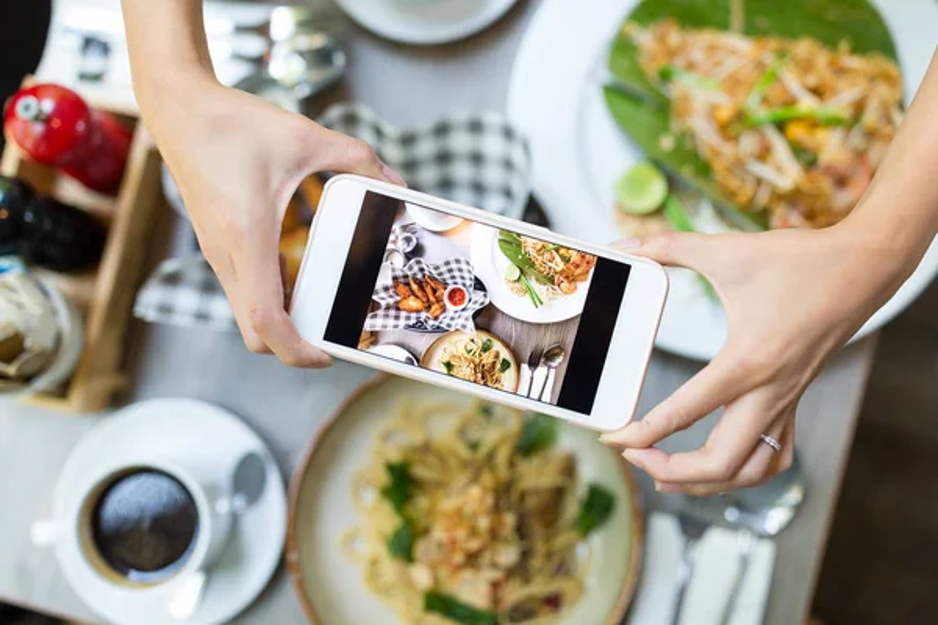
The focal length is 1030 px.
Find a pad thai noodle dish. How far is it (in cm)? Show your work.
Location: (774, 117)
Edges: (624, 33), (877, 164)
Span in pixels = sqrt((877 - 624)^2 + (164 - 33)^2) = 285 px
Actual span: about 17.0 cm
Distance from the camera = focal length * actual span / span in pixels = 1030 * 17.0 / 285 = 61.4 cm
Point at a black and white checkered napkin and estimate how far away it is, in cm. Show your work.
Location: (422, 164)
Edges: (135, 308), (516, 130)
Span in pixels = sqrt((516 - 135)^2 + (308 - 130)^2) = 421 px
Actual span: about 24.4 cm
Distance from the camera = focal length * actual span / span in pixels = 1030 * 24.4 / 421 = 59.7 cm
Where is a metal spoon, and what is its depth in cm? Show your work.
Location: (236, 507)
Edges: (177, 619), (260, 455)
Span in pixels = sqrt((260 - 177)^2 + (619 - 455)^2) = 184 px
Actual span: about 10.6 cm
Distance from the camera = focal length * actual span / span in pixels = 1030 * 10.6 / 184 = 59.3 cm
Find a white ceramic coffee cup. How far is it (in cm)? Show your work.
Location: (194, 485)
Edges: (33, 535), (230, 505)
Span in pixels = sqrt((230 - 33)^2 + (535 - 505)^2) = 199 px
Actual span: about 10.9 cm
Distance from the camera = focal length * actual span / span in pixels = 1030 * 10.9 / 199 = 56.4 cm
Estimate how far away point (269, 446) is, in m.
0.619
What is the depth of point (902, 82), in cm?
59.8
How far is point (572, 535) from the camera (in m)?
0.595
